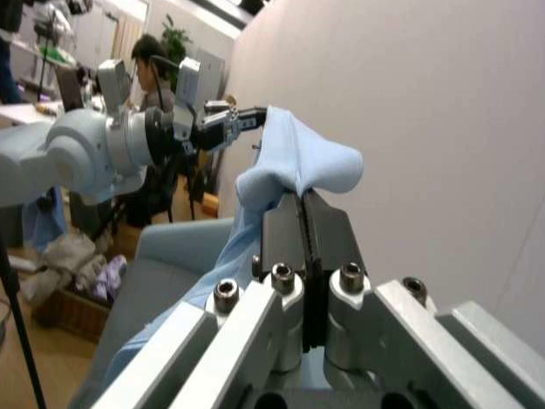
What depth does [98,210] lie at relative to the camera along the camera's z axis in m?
2.113

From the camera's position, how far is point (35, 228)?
1.679 meters

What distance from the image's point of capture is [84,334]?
59.52 inches

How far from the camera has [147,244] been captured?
1.577 m

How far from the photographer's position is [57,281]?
142.0cm

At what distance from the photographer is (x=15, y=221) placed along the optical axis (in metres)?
1.812

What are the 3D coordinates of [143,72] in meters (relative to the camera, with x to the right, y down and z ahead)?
(-0.835, -0.639, 1.825)

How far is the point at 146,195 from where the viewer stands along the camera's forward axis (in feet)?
6.939

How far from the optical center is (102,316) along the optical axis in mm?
1486

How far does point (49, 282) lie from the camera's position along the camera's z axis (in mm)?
1400
